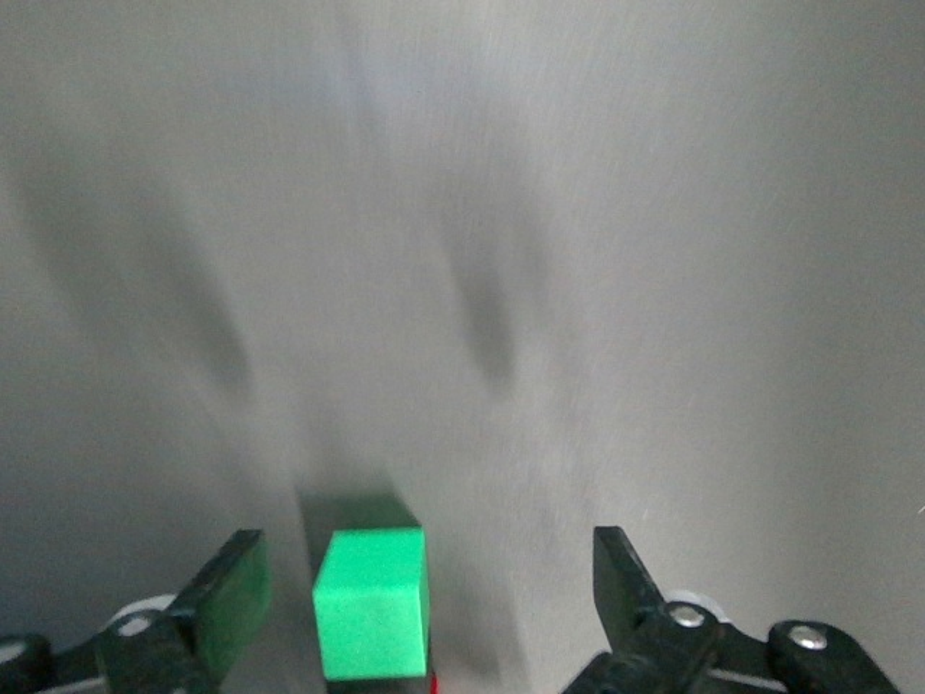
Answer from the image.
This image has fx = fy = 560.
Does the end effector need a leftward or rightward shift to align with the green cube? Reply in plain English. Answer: Left, no doubt.
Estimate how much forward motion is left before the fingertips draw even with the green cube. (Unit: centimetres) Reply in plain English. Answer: Estimated 1.1 cm.
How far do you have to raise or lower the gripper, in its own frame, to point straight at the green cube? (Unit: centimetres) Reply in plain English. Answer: Move 1.6 cm down.
